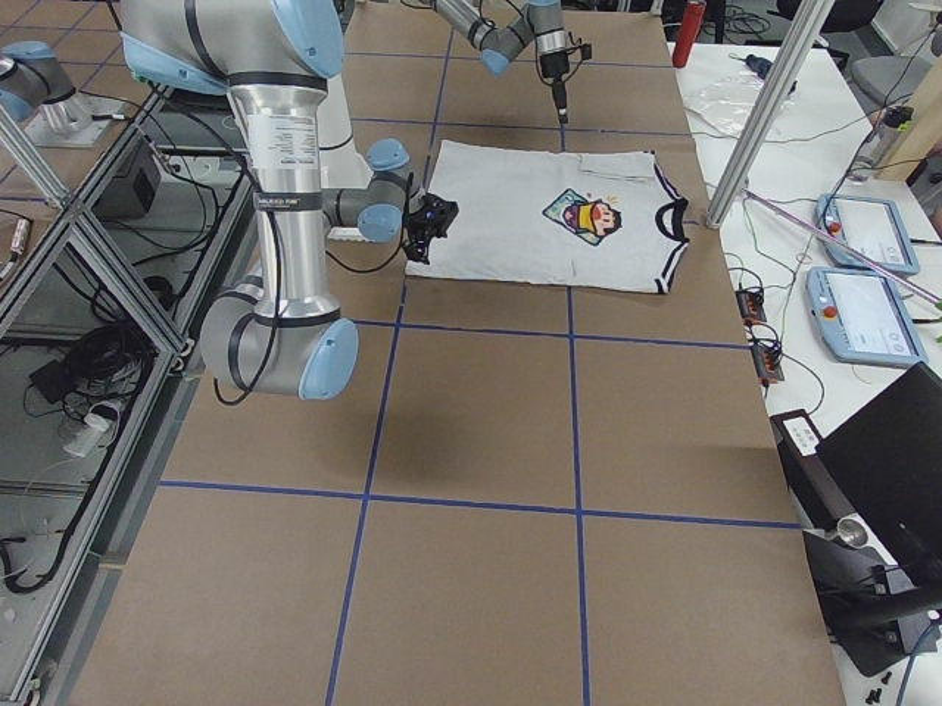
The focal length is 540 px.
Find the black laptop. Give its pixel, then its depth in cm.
(883, 462), 87.8 cm
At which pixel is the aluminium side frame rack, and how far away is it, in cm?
(108, 277), 173.1 cm
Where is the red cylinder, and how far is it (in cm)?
(692, 22), 196.9 cm
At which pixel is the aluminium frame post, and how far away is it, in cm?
(807, 22), 101.5 cm
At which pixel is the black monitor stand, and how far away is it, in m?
(867, 600), 0.975 m
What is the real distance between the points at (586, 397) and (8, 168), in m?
1.781
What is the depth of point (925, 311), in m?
1.410
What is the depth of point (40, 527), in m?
1.703
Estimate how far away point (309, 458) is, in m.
1.064
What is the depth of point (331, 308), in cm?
74.4
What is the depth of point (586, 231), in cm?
143.3
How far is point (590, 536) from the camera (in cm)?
98.0
